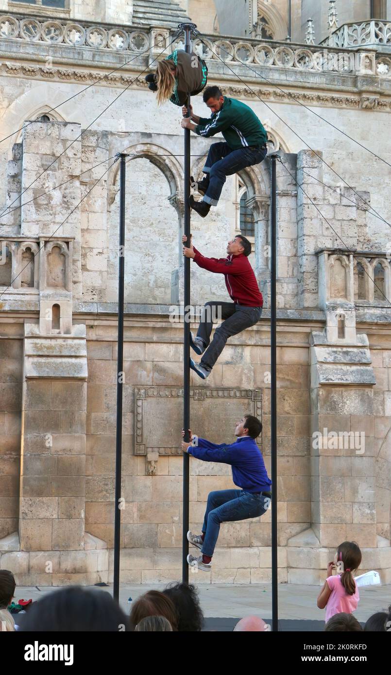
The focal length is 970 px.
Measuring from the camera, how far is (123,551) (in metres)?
12.9

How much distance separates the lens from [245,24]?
1224 inches

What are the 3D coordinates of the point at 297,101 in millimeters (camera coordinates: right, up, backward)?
(2411, 5558, -22906)

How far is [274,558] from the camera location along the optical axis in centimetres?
845

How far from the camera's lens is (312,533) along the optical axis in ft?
44.1

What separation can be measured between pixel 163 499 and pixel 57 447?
167 cm

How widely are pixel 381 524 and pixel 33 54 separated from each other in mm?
12857

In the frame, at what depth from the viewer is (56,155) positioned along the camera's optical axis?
1337 centimetres

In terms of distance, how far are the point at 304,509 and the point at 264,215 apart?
4.35 metres

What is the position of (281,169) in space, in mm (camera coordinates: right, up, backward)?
(1274, 2495, -14438)

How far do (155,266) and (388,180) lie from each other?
6.07 m

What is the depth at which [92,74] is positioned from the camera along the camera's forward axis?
2136 centimetres

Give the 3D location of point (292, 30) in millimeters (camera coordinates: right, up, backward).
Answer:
(3313, 10462, -33219)

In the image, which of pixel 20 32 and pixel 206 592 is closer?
pixel 206 592

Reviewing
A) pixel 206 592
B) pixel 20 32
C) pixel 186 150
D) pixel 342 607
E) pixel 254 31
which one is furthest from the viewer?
pixel 254 31

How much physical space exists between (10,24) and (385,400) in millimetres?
12439

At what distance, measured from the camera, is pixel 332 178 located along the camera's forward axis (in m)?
21.9

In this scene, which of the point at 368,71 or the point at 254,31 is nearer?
the point at 368,71

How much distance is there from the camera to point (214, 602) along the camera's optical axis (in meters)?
11.2

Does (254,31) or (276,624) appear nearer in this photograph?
(276,624)

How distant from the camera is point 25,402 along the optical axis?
41.1ft

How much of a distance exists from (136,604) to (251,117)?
15.6 feet

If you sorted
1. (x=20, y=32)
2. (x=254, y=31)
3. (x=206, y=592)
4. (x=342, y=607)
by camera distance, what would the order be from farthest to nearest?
(x=254, y=31) → (x=20, y=32) → (x=206, y=592) → (x=342, y=607)
